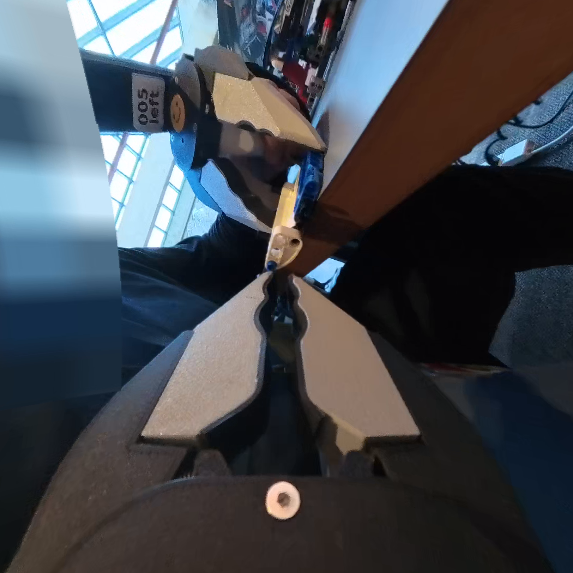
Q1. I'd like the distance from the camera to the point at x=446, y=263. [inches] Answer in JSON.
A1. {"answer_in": 13.6}

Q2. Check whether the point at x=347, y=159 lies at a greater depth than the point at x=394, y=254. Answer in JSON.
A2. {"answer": false}

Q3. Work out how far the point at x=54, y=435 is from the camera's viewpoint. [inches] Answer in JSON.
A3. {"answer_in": 7.6}

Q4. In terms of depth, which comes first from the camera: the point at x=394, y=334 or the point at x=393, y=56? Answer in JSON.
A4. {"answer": "point at x=393, y=56"}

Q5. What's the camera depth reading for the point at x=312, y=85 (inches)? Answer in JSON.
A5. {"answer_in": 12.8}

